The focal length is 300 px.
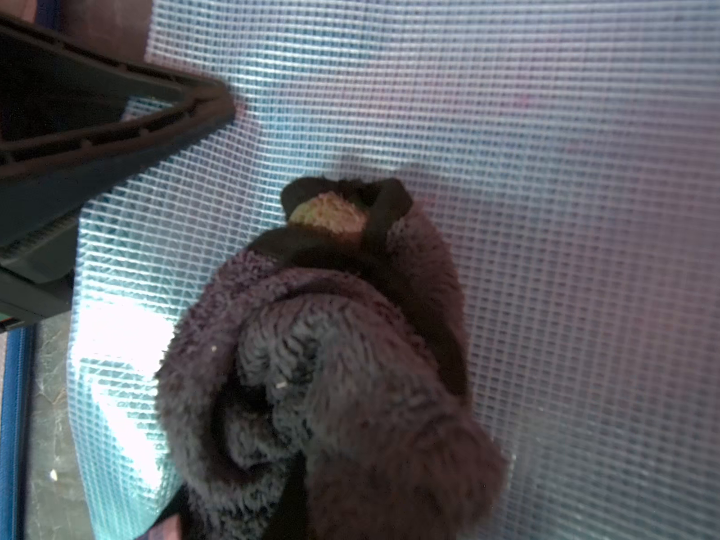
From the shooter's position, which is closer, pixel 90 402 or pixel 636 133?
pixel 636 133

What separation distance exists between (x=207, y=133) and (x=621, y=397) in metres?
0.147

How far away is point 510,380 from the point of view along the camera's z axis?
0.093 metres

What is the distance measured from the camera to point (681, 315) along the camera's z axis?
0.270ft

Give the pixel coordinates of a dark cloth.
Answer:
[344, 374]

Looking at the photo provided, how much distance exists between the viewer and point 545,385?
0.301 ft

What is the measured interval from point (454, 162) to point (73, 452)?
0.195 m

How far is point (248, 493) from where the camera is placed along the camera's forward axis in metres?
0.073

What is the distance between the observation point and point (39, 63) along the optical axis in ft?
0.290

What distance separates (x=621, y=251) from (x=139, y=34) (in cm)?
17.8

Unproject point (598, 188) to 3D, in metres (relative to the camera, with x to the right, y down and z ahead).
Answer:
(0.064, -0.021, 0.084)

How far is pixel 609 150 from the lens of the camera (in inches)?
3.28

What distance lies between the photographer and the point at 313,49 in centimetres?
9.8

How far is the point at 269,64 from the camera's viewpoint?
101 millimetres

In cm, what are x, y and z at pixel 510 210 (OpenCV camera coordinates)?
(4.3, -1.6, 8.8)

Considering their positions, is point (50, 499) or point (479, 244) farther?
point (50, 499)

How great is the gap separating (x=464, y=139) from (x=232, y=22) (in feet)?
0.292
